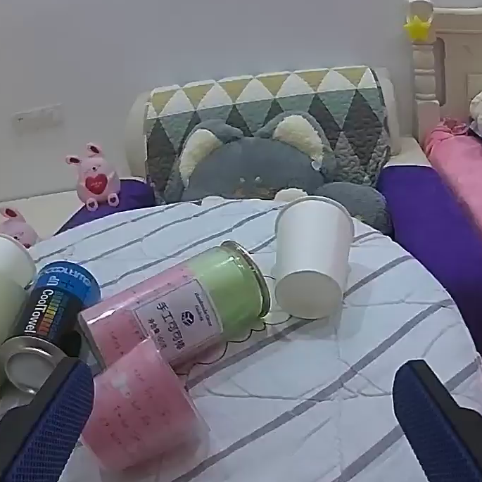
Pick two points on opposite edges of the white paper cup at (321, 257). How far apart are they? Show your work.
Physical size ≈ 5.5 cm
Edges: (277, 255), (348, 259)
Size in the image = √((348 - 277)² + (259 - 255)²) = 71 px
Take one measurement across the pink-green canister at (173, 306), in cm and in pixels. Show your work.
Physical size ≈ 6.1 cm
Edges: (158, 274), (196, 354)
Size in the image = √((196 - 158)² + (354 - 274)²) = 89 px
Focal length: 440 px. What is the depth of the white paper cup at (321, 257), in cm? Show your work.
Distance = focal length · physical size / size in the image = 440 · 5.5 / 71 = 34.1 cm
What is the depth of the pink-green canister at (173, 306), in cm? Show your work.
Distance = focal length · physical size / size in the image = 440 · 6.1 / 89 = 30.2 cm
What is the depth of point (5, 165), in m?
1.500
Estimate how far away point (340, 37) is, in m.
1.097
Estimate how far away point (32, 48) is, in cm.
124.4
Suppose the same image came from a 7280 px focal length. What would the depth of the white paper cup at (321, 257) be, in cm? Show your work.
Distance = focal length · physical size / size in the image = 7280 · 5.5 / 71 = 563.9 cm
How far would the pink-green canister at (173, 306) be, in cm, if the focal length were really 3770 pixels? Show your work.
Distance = focal length · physical size / size in the image = 3770 · 6.1 / 89 = 258.4 cm
